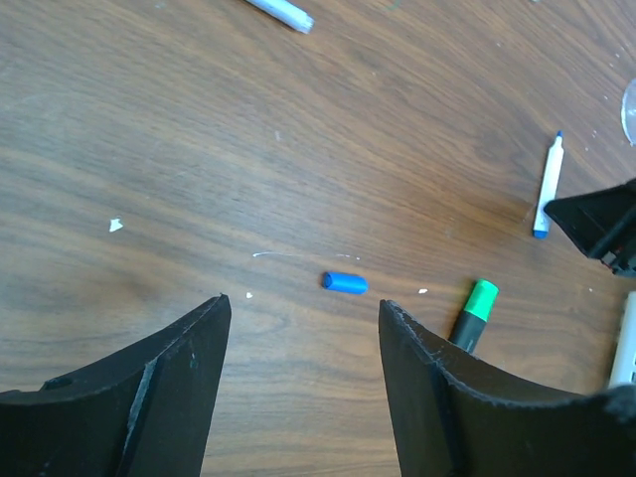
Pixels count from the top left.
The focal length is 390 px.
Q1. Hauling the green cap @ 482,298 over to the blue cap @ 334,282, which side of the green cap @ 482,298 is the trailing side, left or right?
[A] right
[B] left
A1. A

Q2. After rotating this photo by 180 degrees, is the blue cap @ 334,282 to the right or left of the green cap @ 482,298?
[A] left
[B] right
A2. B

